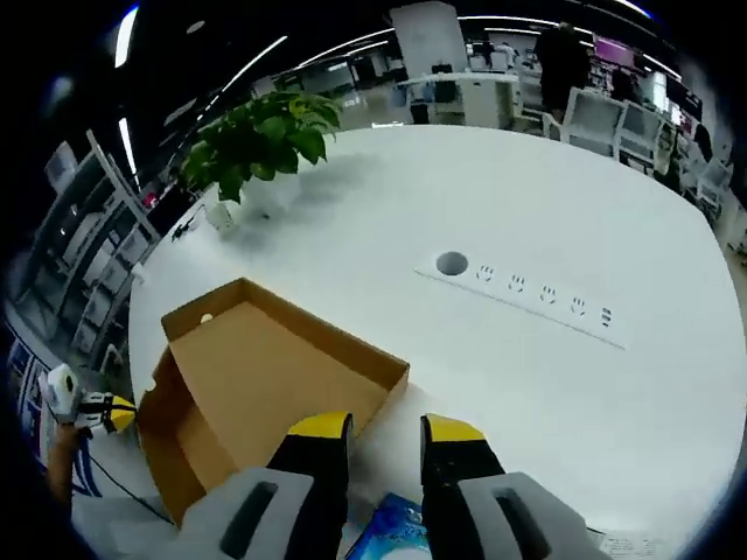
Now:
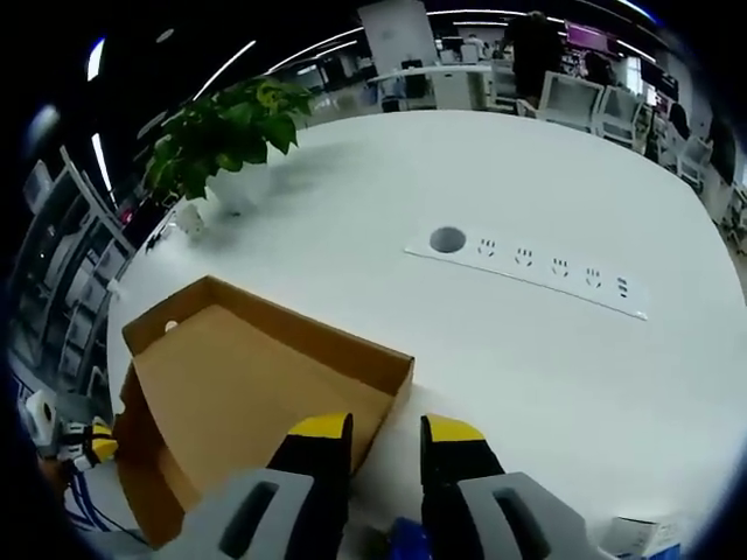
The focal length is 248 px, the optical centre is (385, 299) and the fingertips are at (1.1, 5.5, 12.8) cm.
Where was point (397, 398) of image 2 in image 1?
[391, 393]
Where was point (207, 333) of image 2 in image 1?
[238, 327]
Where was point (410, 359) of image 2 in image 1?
[406, 365]
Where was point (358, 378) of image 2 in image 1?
[364, 375]
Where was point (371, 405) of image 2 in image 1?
[372, 398]
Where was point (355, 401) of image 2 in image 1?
[362, 392]
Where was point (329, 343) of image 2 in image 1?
[342, 344]
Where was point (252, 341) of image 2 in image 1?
[281, 336]
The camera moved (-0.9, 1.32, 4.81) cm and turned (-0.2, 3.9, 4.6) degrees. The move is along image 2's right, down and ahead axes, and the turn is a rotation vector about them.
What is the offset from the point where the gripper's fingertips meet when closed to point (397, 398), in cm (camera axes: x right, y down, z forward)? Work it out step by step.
In image 1: (391, 393)
Lens distortion: small
Without the rotation = (391, 393) rotated by (0.2, -3.9, -4.6) degrees = (382, 392)
Disparity in x = 382 - 397 = -15 px
Pixels from centre = 382 - 385 = -3 px
Depth = (focal length * move right - pixels from centre * move ahead) / disparity = (248 * (-0.9) - (-3) * 4.81) / (-15) = (-223.2 - (-14.43)) / (-15) = -208.77 / (-15) = 13.9 cm
Right of the camera ≈ 0.7 cm
Down from the camera ≈ 5.8 cm
From the fingertips = (right, down, depth) - fingertips = (0.7, 5.8, 13.9) - (1.1, 5.5, 12.8) = (-0.4, 0.3, 1.1) cm
Between the fingers? maybe
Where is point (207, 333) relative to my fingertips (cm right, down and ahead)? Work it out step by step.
In image 1: (238, 327)
Lens distortion: too large to triangulate
Depth ≈ 23.7 cm
Right of the camera ≈ -21.1 cm
Down from the camera ≈ 3.9 cm
From the fingertips = (right, down, depth) - fingertips = (-21.1, 3.9, 23.7) - (1.1, 5.5, 12.8) = (-22.2, -1.6, 10.9) cm
Between the fingers? no
